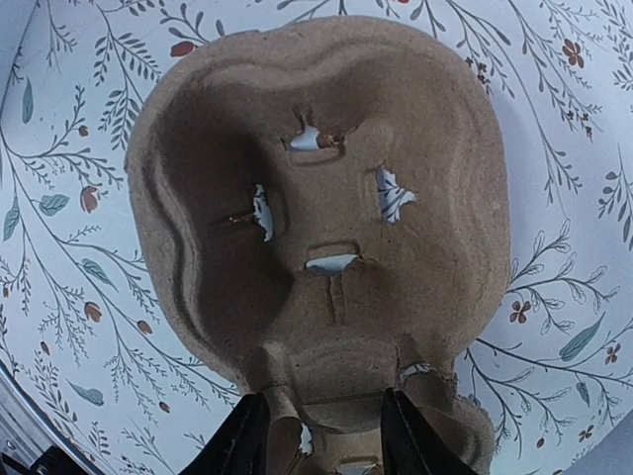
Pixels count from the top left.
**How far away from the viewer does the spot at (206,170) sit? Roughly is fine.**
Roughly 0.10 m.

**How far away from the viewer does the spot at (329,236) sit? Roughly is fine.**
Roughly 0.13 m.

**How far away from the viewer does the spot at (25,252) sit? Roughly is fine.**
Roughly 0.14 m.

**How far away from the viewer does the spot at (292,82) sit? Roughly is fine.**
Roughly 0.08 m.

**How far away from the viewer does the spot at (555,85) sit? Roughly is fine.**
Roughly 0.12 m.

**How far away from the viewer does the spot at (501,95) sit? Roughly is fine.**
Roughly 0.12 m.

